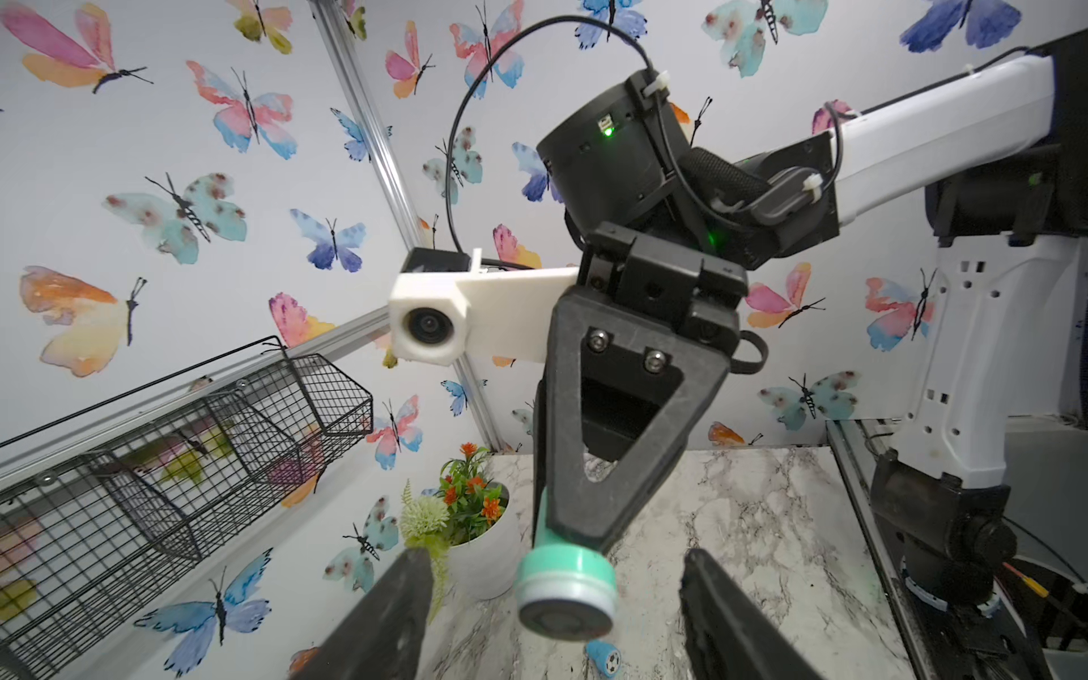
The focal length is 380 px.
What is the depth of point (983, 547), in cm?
30.7
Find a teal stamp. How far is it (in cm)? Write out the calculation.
Pixel: (565, 588)
Edge pixels: (526, 556), (615, 585)
Span in pixels = √((615 - 526)² + (585 - 556)²) = 94 px
Actual span ≈ 2.0 cm
Distance = focal length · actual span / span in pixels = 380 · 2.0 / 94 = 8.1 cm
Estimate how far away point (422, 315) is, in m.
0.15
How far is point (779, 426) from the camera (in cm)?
71.7
